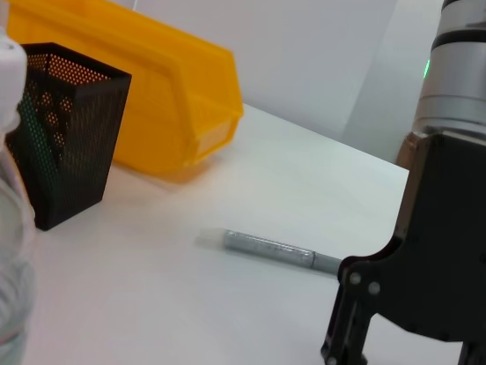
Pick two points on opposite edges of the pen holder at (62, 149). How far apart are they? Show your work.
True span ≈ 13.4 cm
Edge pixels: (39, 228), (79, 54)
Apparent span = √((79 - 39)² + (228 - 54)²) = 179 px
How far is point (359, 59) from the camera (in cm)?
85.2
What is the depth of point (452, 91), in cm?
24.8
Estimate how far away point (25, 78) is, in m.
0.347
